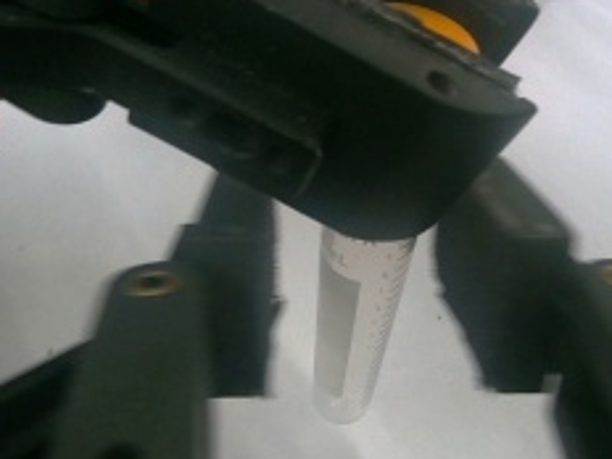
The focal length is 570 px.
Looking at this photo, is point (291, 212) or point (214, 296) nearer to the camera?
point (214, 296)

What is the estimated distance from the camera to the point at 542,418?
0.18 metres

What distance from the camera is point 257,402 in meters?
0.19

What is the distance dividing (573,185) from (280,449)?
5.82 inches

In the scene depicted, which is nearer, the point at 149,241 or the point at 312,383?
the point at 312,383

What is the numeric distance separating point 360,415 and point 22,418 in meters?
0.13

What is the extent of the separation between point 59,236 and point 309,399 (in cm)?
12.0

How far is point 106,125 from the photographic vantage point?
0.860 feet

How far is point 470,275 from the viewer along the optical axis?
8.6cm

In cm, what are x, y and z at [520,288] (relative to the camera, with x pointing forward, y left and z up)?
(7.8, -2.9, -0.8)

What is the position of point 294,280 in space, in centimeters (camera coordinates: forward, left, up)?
(21.0, 0.4, -1.8)

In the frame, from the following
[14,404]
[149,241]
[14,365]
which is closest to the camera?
[14,404]

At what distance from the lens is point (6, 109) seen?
27.3cm

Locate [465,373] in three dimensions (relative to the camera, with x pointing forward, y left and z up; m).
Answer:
(0.186, -0.051, -0.046)

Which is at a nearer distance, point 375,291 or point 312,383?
point 375,291

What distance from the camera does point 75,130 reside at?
263 millimetres

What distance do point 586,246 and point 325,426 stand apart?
0.373 feet

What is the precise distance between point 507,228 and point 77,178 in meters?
0.21

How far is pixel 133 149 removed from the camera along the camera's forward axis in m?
0.25

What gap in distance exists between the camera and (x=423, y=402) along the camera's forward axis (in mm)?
182

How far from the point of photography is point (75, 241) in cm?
22.7

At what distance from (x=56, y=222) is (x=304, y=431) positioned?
0.13 metres

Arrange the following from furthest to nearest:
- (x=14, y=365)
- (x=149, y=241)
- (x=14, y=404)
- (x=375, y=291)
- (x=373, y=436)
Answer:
1. (x=149, y=241)
2. (x=14, y=365)
3. (x=373, y=436)
4. (x=375, y=291)
5. (x=14, y=404)
